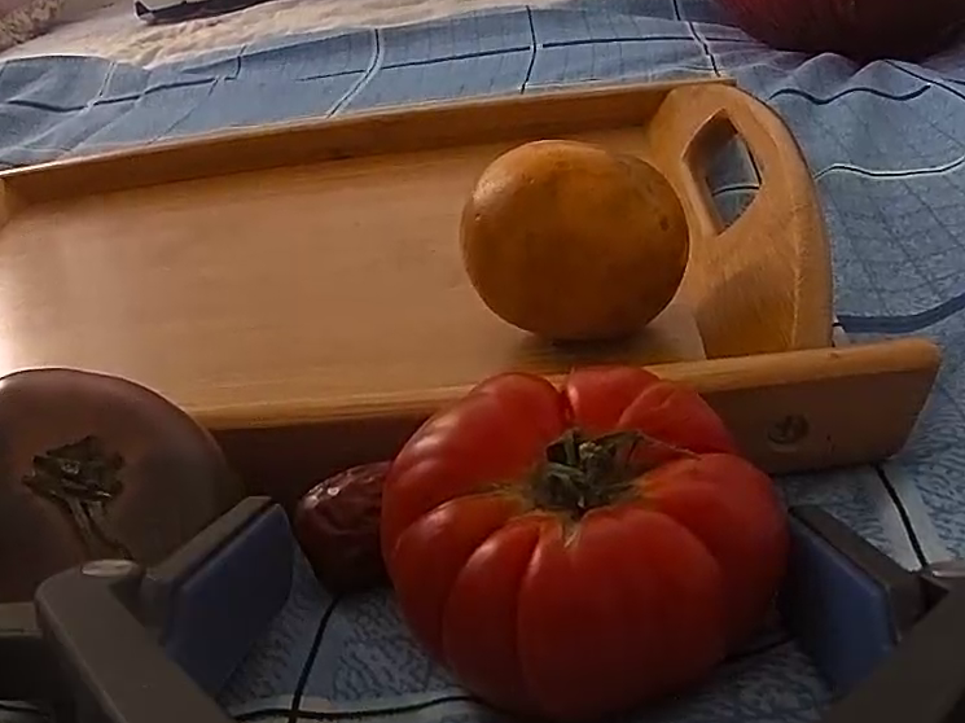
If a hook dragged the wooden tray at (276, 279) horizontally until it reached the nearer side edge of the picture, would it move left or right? left
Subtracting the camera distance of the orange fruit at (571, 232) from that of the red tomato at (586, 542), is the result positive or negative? negative
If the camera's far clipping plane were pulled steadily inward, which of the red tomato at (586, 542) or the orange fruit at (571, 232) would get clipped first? the orange fruit
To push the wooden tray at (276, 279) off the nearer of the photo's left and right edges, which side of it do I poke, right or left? right
